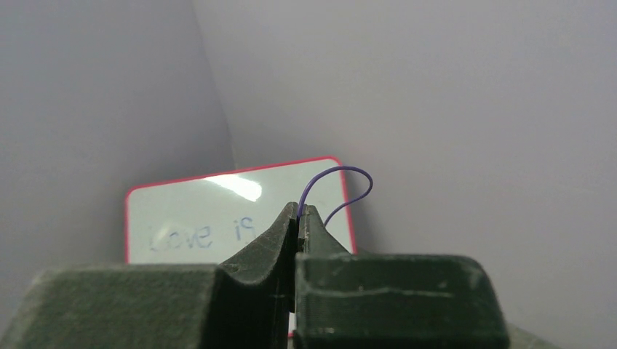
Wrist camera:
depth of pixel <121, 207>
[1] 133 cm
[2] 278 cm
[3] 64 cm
3
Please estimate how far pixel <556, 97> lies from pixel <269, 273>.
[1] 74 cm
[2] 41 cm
2
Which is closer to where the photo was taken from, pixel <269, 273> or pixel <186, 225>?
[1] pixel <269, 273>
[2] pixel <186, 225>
1
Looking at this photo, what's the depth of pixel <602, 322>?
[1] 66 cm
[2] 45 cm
2
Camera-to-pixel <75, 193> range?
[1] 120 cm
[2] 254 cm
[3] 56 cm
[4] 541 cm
3
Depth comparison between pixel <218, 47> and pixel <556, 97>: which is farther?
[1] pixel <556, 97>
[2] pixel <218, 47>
2
